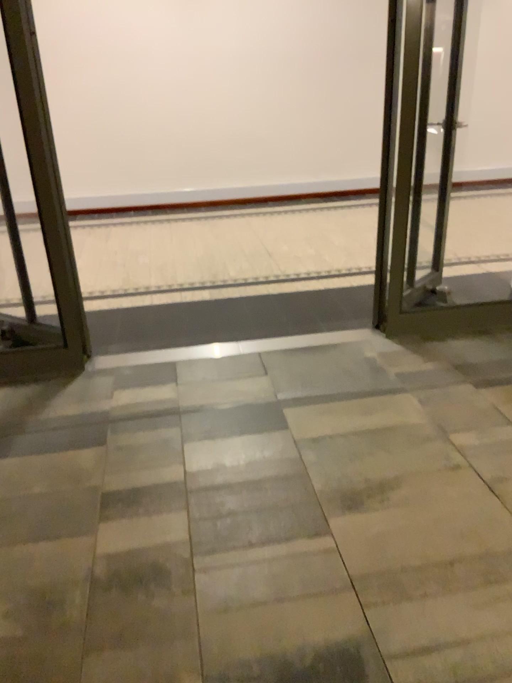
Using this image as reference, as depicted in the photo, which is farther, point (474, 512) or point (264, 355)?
point (264, 355)

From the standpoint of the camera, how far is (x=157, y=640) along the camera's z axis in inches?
59.9

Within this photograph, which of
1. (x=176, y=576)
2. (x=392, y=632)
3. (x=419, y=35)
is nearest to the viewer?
(x=392, y=632)

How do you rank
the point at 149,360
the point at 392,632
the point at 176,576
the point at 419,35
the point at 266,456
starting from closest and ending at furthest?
the point at 392,632
the point at 176,576
the point at 266,456
the point at 419,35
the point at 149,360

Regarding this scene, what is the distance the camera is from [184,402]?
2656 mm

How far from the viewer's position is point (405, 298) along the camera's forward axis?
11.3 feet

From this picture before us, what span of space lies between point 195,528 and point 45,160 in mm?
1818

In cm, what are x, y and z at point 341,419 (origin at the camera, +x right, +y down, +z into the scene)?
(37, 37, 248)

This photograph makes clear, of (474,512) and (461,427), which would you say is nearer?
(474,512)

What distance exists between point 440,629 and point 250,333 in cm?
205

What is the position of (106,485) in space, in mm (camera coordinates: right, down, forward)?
(-550, 562, 2119)

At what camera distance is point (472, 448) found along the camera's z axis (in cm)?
223

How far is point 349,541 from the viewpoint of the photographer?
1.82 meters

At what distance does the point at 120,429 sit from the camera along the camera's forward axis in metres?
2.46

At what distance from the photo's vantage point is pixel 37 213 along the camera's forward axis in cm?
276

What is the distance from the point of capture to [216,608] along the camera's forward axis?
1.61 meters

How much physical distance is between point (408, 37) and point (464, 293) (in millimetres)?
1768

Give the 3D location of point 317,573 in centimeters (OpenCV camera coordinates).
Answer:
(19, 72, 171)

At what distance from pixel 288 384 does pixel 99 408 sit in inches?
35.4

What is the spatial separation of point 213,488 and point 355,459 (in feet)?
1.84

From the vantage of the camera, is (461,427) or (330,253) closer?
(461,427)

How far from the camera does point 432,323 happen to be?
126 inches

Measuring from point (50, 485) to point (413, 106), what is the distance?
7.76ft
